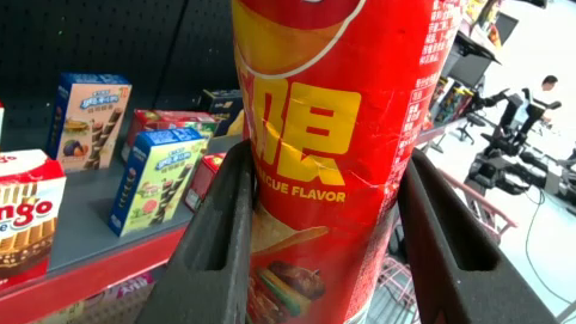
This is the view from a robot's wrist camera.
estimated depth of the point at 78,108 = 505mm
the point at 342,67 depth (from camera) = 82mm
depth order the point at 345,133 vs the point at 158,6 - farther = the point at 158,6
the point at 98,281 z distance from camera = 468mm
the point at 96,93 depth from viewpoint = 511mm
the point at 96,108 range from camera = 524mm
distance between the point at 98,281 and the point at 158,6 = 450mm
